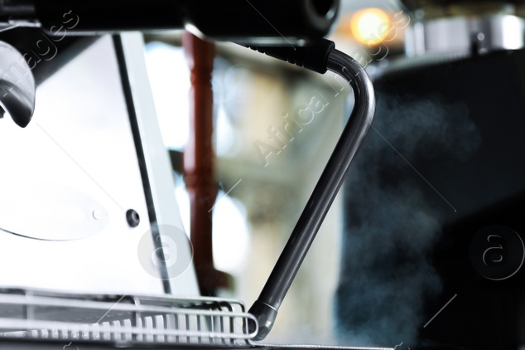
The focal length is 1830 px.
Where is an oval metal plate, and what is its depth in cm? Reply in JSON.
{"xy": [39, 210], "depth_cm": 96.0}
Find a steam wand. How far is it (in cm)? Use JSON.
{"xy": [329, 177], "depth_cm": 96.4}
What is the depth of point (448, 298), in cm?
124.9
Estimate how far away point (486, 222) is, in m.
1.217
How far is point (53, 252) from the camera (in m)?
0.956
